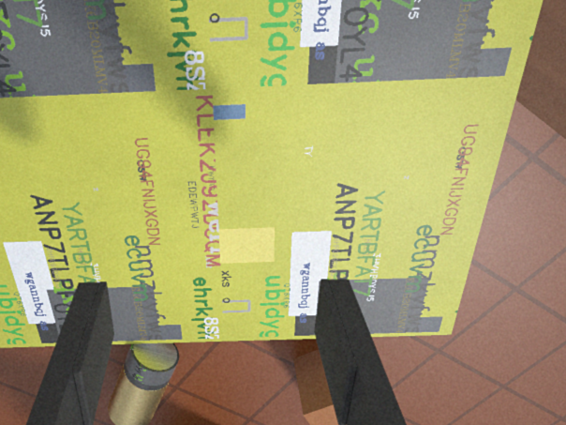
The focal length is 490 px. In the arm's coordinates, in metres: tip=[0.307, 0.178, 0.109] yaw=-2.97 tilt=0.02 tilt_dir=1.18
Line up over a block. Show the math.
Block: pixel (314, 391)
Going straight down, the gripper lands at: (214, 196)
Gap right in the picture ≈ 0.049 m
Gap up in the picture ≈ -0.108 m
Picture right, in the arm's axes = (cos(yaw), sin(yaw)) = (cos(-2.97), sin(-2.97)) = (-0.985, -0.171)
Picture up, in the arm's axes = (-sin(yaw), cos(yaw)) = (0.171, -0.985)
Move = gap right · picture right + gap up · picture up = 0.049 · (-0.985, -0.171) + (-0.108) · (0.171, -0.985) = (-0.067, 0.098) m
New position = tip + move = (0.307, 0.178) + (-0.067, 0.098) = (0.240, 0.276) m
Distance to move = √((-0.067)² + 0.098²) = 0.119 m
Already lined up (within 0.02 m)? 0.119 ≥ 0.02, so no
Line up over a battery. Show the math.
Battery: pixel (141, 383)
Going straight down, the gripper lands at: (214, 196)
Gap right in the picture ≈ -0.038 m
Gap up in the picture ≈ -0.100 m
Picture right, in the arm's axes = (cos(yaw), sin(yaw)) = (cos(-2.97), sin(-2.97)) = (-0.985, -0.171)
Picture up, in the arm's axes = (-sin(yaw), cos(yaw)) = (0.171, -0.985)
Move = gap right · picture right + gap up · picture up = -0.038 · (-0.985, -0.171) + (-0.100) · (0.171, -0.985) = (0.020, 0.105) m
New position = tip + move = (0.307, 0.178) + (0.020, 0.105) = (0.327, 0.283) m
Distance to move = √(0.020² + 0.105²) = 0.107 m
Already lined up (within 0.02 m)? 0.107 ≥ 0.02, so no
